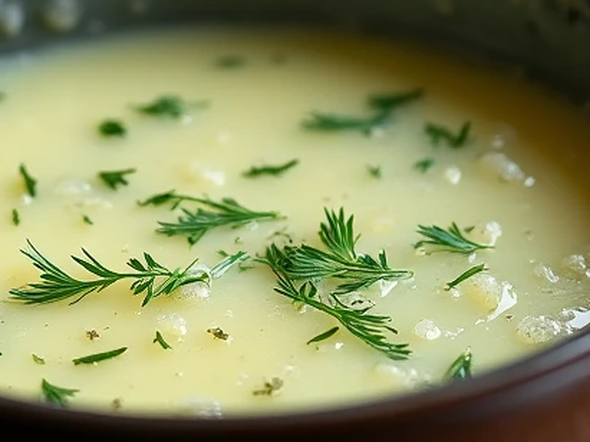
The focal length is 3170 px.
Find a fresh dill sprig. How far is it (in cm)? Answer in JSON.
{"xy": [104, 277], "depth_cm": 53.9}
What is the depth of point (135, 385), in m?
0.52
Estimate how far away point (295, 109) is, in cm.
59.0
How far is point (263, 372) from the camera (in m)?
0.52
